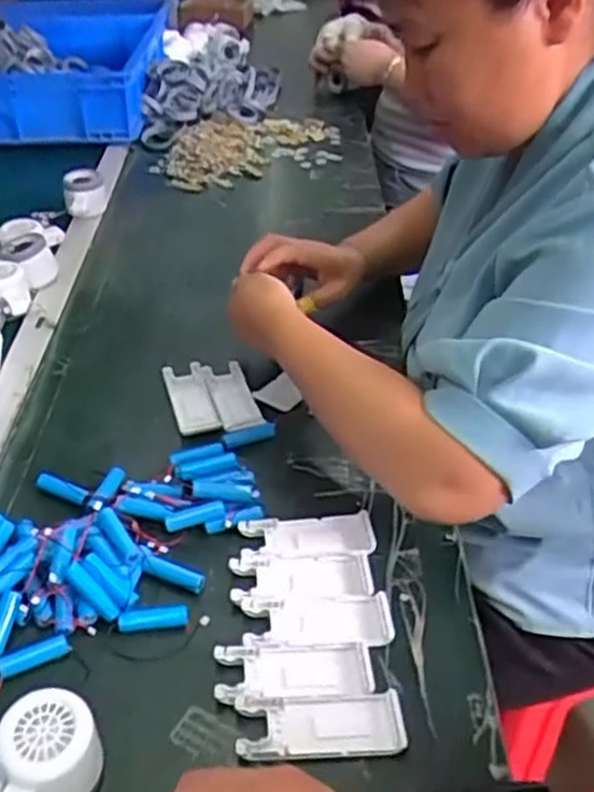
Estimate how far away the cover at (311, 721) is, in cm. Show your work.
Edge pixels: (235, 741), (407, 734)
Real size ≈ 10.9 cm
Apparent size = √((407 - 235)² + (741 - 734)²) = 172 px
Focal length ≈ 770 px
Distance from the camera = focal length × real size / apparent size = 770 × 10.9 / 172 = 48.8 cm
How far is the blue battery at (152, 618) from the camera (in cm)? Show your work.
Edge pixels: (117, 621), (188, 615)
Real size ≈ 5.2 cm
Apparent size = √((188 - 117)² + (621 - 615)²) = 71 px
Distance from the camera = focal length × real size / apparent size = 770 × 5.2 / 71 = 56.4 cm
